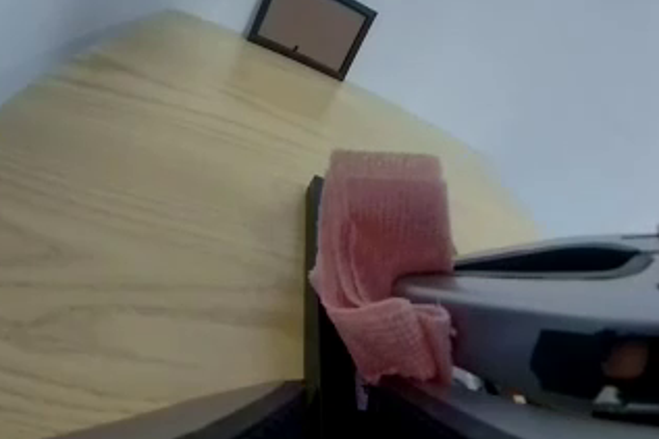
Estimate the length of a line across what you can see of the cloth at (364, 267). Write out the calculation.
Actual span ≈ 5.1 cm
Edge pixels: (314, 267), (452, 267)
Apparent span = 452 − 314 = 138 px
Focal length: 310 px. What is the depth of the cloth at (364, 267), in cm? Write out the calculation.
Depth = focal length × actual span ÷ apparent span = 310 × 5.1 ÷ 138 = 11.5 cm
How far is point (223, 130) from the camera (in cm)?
20.9
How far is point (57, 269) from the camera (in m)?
0.094
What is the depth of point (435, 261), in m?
0.112
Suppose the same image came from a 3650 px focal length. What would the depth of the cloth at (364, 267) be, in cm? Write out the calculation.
Depth = focal length × actual span ÷ apparent span = 3650 × 5.1 ÷ 138 = 134.9 cm
